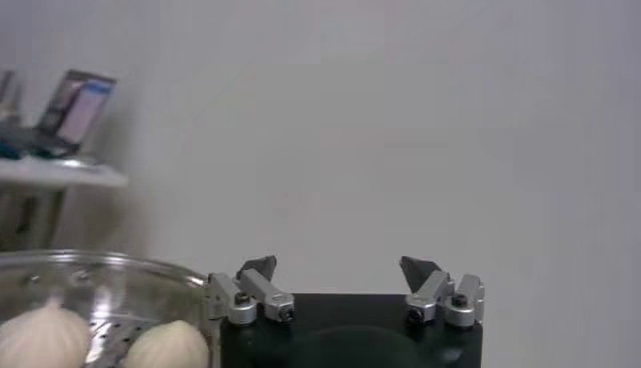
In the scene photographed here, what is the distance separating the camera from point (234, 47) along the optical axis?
0.77 m

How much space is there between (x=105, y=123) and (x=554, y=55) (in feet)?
3.86

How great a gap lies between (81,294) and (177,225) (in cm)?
46.2

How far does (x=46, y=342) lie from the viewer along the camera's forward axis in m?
0.28

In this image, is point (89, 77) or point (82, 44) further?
point (82, 44)

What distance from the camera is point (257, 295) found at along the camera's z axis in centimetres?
15.6

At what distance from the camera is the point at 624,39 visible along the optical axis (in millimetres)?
348

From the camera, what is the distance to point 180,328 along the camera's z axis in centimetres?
32.3

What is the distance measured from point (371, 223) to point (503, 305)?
19.3 centimetres

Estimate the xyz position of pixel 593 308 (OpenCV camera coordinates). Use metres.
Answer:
(0.270, 0.123, 0.326)

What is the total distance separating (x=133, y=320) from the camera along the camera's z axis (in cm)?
37.1

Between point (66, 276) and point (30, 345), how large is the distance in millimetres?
99

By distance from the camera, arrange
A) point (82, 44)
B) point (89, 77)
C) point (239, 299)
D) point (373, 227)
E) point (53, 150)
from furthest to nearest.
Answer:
1. point (82, 44)
2. point (89, 77)
3. point (53, 150)
4. point (373, 227)
5. point (239, 299)

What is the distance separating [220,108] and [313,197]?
37.1 centimetres

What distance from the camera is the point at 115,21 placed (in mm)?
1048

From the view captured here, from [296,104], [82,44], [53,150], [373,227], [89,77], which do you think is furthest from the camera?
[82,44]

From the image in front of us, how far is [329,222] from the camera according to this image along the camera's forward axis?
0.53 meters

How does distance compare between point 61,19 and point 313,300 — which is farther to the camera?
point 61,19

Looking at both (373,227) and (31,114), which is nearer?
(373,227)

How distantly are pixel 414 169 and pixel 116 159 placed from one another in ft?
3.21

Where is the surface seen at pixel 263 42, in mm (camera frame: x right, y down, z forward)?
(-130, -309, 706)

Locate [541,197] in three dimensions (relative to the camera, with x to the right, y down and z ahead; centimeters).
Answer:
(23.9, 1.3, 35.9)

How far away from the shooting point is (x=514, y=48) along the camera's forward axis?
39.3 cm
